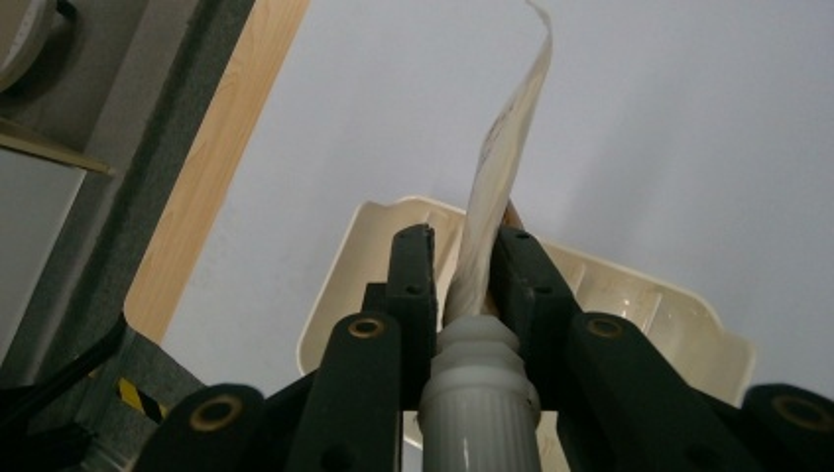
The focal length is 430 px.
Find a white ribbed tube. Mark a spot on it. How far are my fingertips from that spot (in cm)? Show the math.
Where the fingertips would meet: pixel (455, 260), depth ≈ 11.2 cm
White ribbed tube: pixel (478, 402), depth ≈ 6.8 cm
Ahead = object depth - fingertip depth = 6.8 - 11.2 = -4.4 cm
Right of the fingertips ≈ -0.1 cm
Down from the fingertips ≈ 2.0 cm
Distance = sqrt(ahead^2 + right^2 + down^2) = sqrt((-4.4)^2 + (-0.1)^2 + 2.0^2) = 4.8 cm
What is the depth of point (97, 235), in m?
1.278
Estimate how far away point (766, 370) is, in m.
0.276
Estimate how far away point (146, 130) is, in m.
1.282
